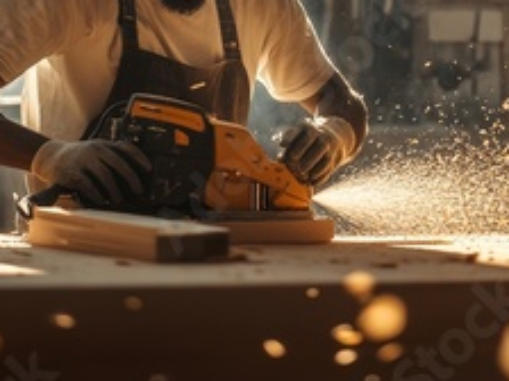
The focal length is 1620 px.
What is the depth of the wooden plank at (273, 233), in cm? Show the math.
Edges: (214, 224), (333, 220)
Actual size ~ 20.6 cm
Size in the image = sqrt((333 - 214)**2 + (224 - 220)**2) = 119 px
Distance = focal length * actual size / size in the image = 1620 * 20.6 / 119 = 280.4 cm
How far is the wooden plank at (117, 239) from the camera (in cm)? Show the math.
Edges: (27, 224), (230, 249)
Actual size ~ 29.2 cm
Size in the image = sqrt((230 - 27)**2 + (249 - 224)**2) = 205 px
Distance = focal length * actual size / size in the image = 1620 * 29.2 / 205 = 230.8 cm
